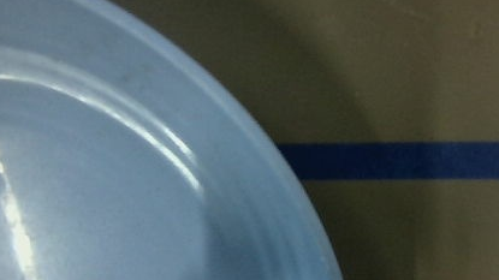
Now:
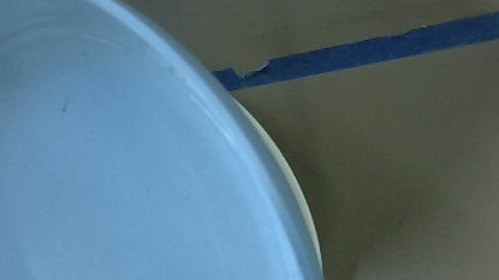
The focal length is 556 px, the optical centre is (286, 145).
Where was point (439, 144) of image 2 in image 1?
out of view
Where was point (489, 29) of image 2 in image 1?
out of view
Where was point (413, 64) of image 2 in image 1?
out of view
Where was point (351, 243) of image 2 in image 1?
out of view
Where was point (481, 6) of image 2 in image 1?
out of view
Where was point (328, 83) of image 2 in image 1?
out of view
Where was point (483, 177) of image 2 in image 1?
out of view
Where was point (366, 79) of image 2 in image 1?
out of view
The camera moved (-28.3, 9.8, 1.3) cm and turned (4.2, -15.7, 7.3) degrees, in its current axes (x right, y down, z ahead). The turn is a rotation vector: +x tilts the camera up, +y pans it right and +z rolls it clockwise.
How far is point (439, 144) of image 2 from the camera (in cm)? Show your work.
In image 1: out of view, so can't triangulate
Depth by eye ≈ 22.5 cm
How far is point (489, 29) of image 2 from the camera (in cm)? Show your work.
In image 1: out of view, so can't triangulate
Depth by eye ≈ 21.0 cm
